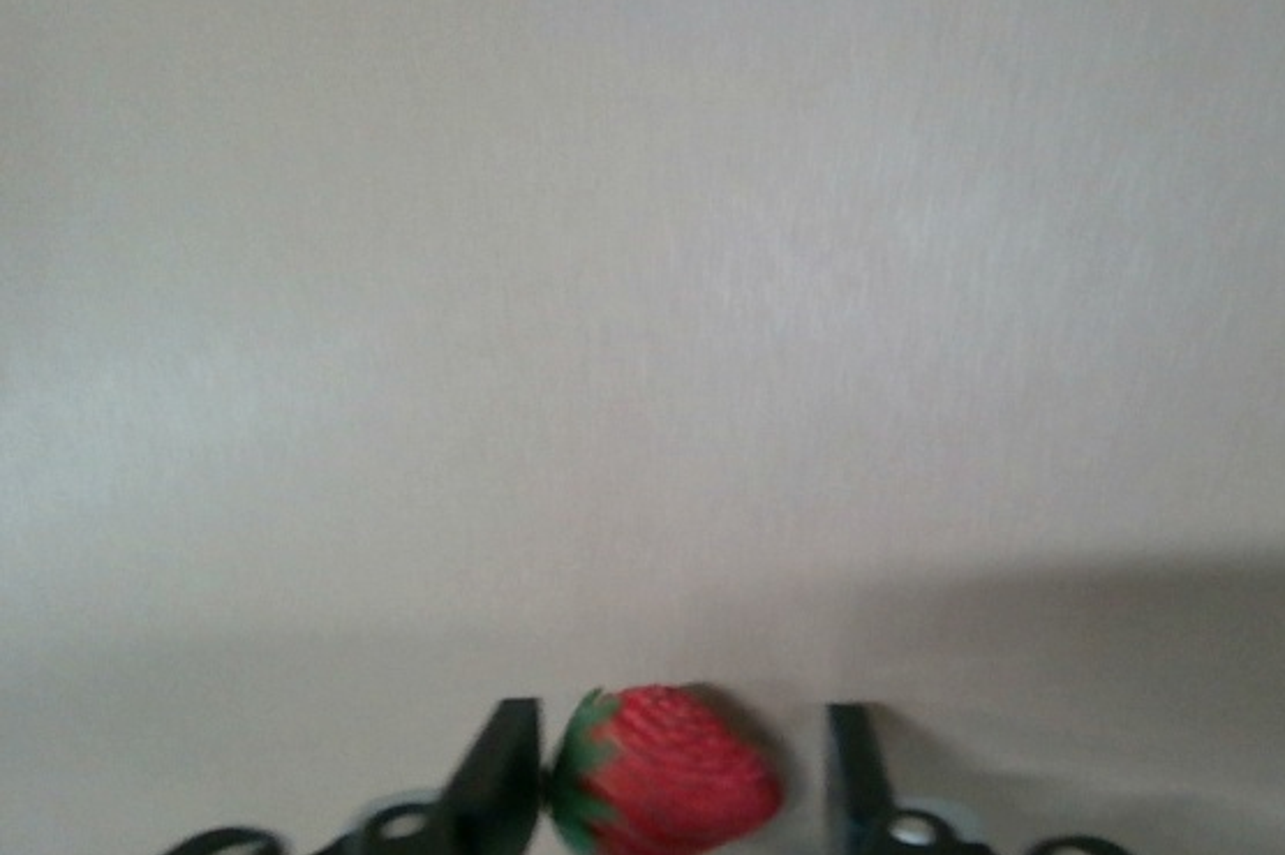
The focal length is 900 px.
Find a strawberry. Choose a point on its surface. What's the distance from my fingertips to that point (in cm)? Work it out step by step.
Where the fingertips would meet: pixel (686, 749), depth ~ 16.4 cm
Strawberry: pixel (655, 784), depth ~ 14.8 cm
Forward = object depth - fingertip depth = 14.8 - 16.4 = -1.6 cm
Right of the fingertips ~ -0.4 cm
Down from the fingertips ~ 0.0 cm
Straight-line distance = sqrt(forward**2 + right**2 + down**2) = sqrt((-1.6)**2 + (-0.4)**2 + 0.0**2) = 1.6 cm
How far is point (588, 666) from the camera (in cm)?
18.2
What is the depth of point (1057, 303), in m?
0.149
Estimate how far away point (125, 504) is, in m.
0.233
